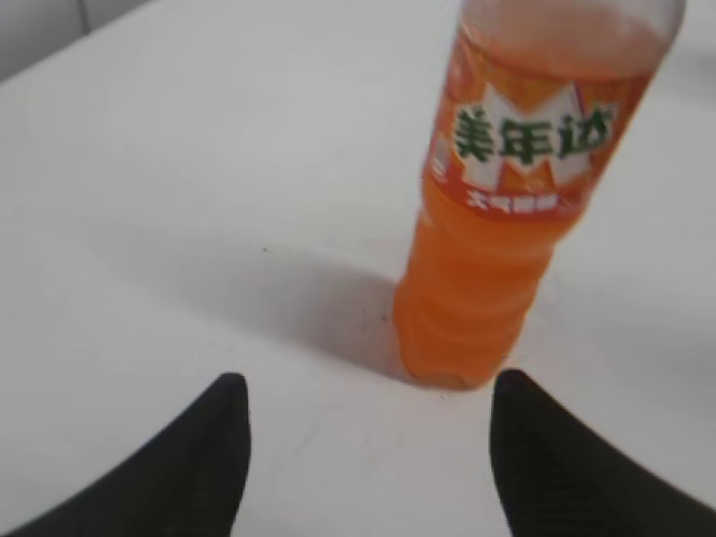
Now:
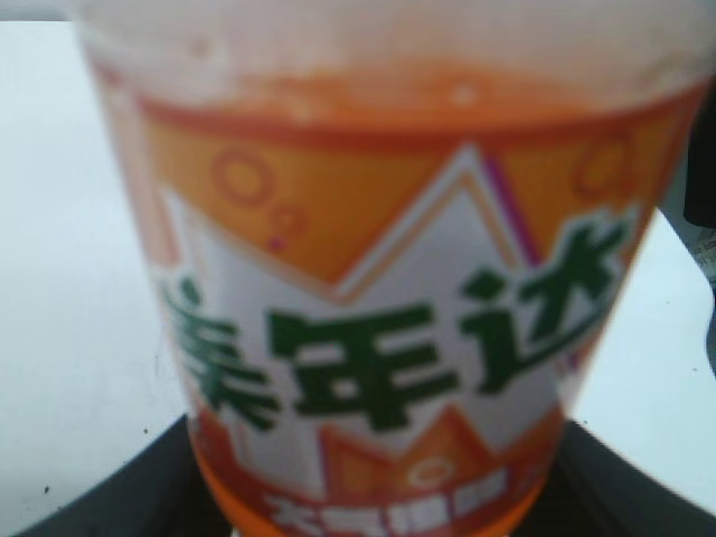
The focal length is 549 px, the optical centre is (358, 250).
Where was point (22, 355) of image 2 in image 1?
[348, 88]
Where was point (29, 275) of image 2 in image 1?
[344, 50]
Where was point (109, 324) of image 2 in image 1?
[393, 84]
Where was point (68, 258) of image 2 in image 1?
[365, 45]
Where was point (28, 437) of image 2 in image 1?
[358, 124]
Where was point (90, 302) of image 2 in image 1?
[381, 71]
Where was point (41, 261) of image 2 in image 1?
[349, 43]
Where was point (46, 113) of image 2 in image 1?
out of view
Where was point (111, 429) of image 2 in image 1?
[400, 131]
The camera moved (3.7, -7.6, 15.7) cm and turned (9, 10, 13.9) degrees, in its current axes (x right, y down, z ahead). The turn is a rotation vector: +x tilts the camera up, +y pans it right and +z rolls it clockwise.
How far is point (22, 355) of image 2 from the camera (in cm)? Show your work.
In image 1: (348, 88)
Lens distortion: small
Corrected for the turn = (348, 88) rotated by (-9, -10, -13.9) degrees = (225, 194)
Disparity in x = 225 − 22 = 203 px
Pixels from centre = 225 − 358 = -133 px
Depth = (focal length × move right − pixels from centre × move ahead) ÷ disparity = (549 × 3.7 − (-133) × 15.7) ÷ 203 = (2031.3 − (-2088.1)) ÷ 203 = 4119.4 ÷ 203 = 20.3 cm
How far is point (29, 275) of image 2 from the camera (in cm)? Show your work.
In image 1: (344, 50)
Lens distortion: small
Corrected for the turn = (344, 50) rotated by (-9, -10, -13.9) degrees = (213, 159)
Disparity in x = 213 − 29 = 184 px
Pixels from centre = 213 − 358 = -145 px
Depth = (focal length × move right − pixels from centre × move ahead) ÷ disparity = (549 × 3.7 − (-145) × 15.7) ÷ 184 = (2031.3 − (-2276.5)) ÷ 184 = 4307.8 ÷ 184 = 23.4 cm
